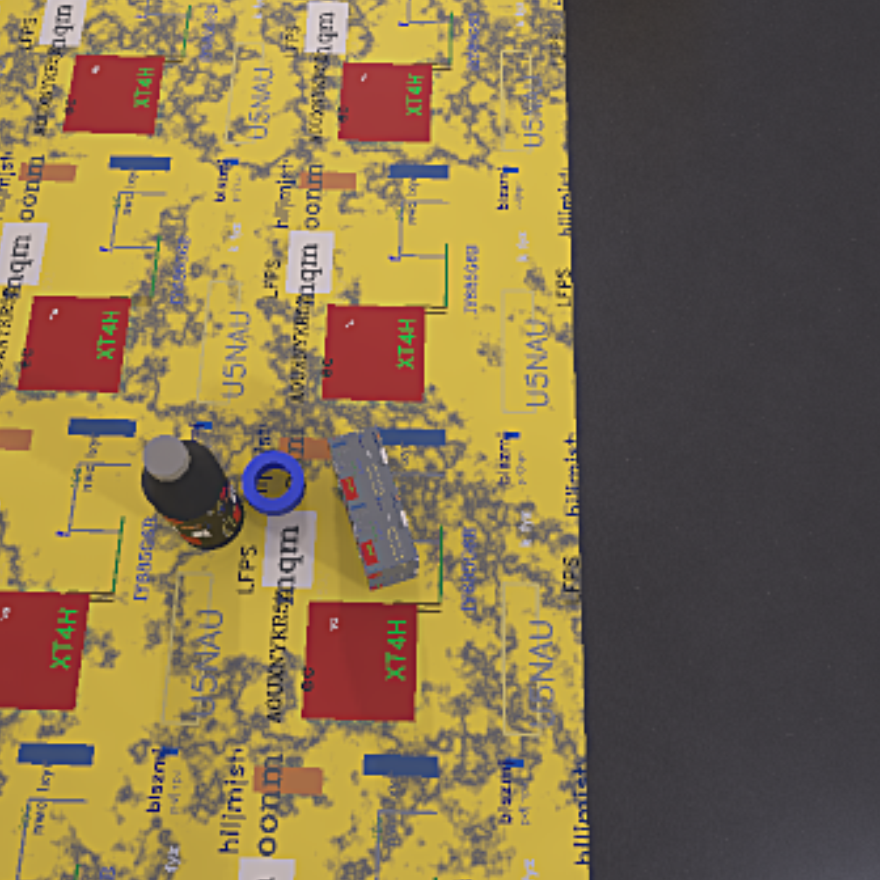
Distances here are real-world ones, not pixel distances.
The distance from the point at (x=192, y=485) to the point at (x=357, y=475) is 137 mm.
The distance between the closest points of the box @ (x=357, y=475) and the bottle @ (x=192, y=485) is 84 mm.
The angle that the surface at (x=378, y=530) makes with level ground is 0°.
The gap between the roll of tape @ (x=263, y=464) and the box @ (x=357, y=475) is 26 mm.
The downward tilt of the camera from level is 72°.
